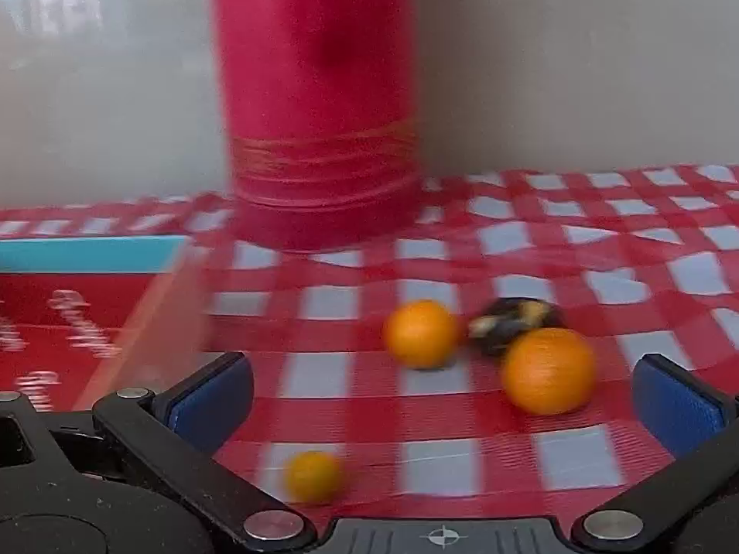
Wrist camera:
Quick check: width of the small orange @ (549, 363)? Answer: Best guess: 3.9cm.
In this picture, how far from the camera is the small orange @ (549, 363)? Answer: That's 22.7cm.
